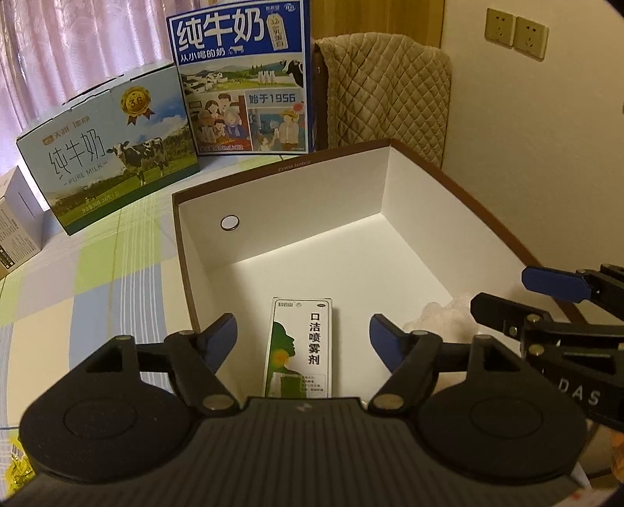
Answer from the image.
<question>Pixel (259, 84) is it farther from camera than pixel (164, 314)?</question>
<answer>yes</answer>
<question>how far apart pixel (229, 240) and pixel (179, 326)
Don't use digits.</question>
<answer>eleven centimetres</answer>
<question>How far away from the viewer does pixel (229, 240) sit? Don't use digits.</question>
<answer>thirty centimetres</answer>
